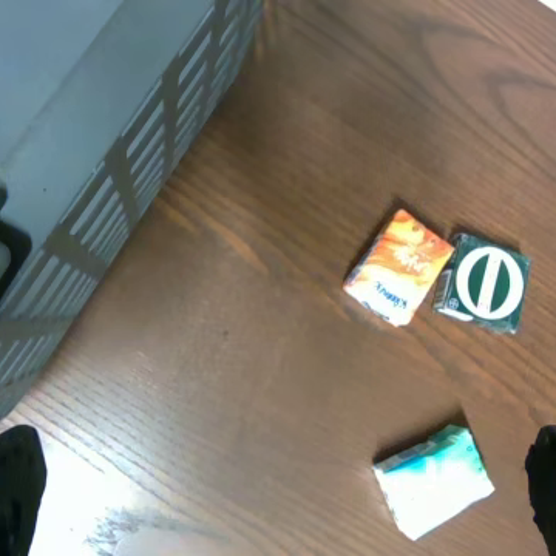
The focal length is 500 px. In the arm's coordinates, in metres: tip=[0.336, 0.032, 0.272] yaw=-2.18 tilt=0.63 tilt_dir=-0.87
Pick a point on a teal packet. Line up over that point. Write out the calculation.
Teal packet: at (434, 481)
Going straight down, the gripper lands at: (207, 381)
Gap right in the picture: about 0.159 m
Gap up in the picture: about -0.067 m
Picture right, in the arm's axes = (cos(yaw), sin(yaw)) = (cos(-2.18), sin(-2.18)) = (-0.572, -0.820)
Picture up, in the arm's axes = (-sin(yaw), cos(yaw)) = (0.820, -0.572)
Move = gap right * picture right + gap up * picture up = 0.159 * (-0.572, -0.820) + (-0.067) * (0.820, -0.572) = (-0.146, -0.092) m
Goal = tip + move = (0.336, 0.032) + (-0.146, -0.092) = (0.190, -0.060) m
Distance to move = sqrt((-0.146)^2 + (-0.092)^2) = 0.173 m
Lined up before the move (within 0.02 m)? 0.173 >= 0.02, so no
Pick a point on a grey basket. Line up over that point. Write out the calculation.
Grey basket: at (111, 130)
Going straight down, the gripper lands at: (207, 381)
Gap right in the picture: about -0.047 m
Gap up in the picture: about 0.097 m
Picture right, in the arm's axes = (cos(yaw), sin(yaw)) = (cos(-2.18), sin(-2.18)) = (-0.572, -0.820)
Picture up, in the arm's axes = (-sin(yaw), cos(yaw)) = (0.820, -0.572)
Move = gap right * picture right + gap up * picture up = -0.047 * (-0.572, -0.820) + 0.097 * (0.820, -0.572) = (0.106, -0.017) m
Goal = tip + move = (0.336, 0.032) + (0.106, -0.017) = (0.442, 0.015) m
Distance to move = sqrt(0.106^2 + (-0.017)^2) = 0.107 m
Lined up before the move (within 0.02 m)? 0.107 >= 0.02, so no
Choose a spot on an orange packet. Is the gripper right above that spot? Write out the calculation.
Orange packet: at (396, 272)
Going straight down, the gripper lands at: (207, 381)
Gap right in the picture: about 0.132 m
Gap up in the picture: about 0.081 m
Picture right, in the arm's axes = (cos(yaw), sin(yaw)) = (cos(-2.18), sin(-2.18)) = (-0.572, -0.820)
Picture up, in the arm's axes = (-sin(yaw), cos(yaw)) = (0.820, -0.572)
Move = gap right * picture right + gap up * picture up = 0.132 * (-0.572, -0.820) + 0.081 * (0.820, -0.572) = (-0.009, -0.155) m
Goal = tip + move = (0.336, 0.032) + (-0.009, -0.155) = (0.327, -0.123) m
Distance to move = sqrt((-0.009)^2 + (-0.155)^2) = 0.155 m
Lined up (within 0.02 m)? 0.155 >= 0.02, so no
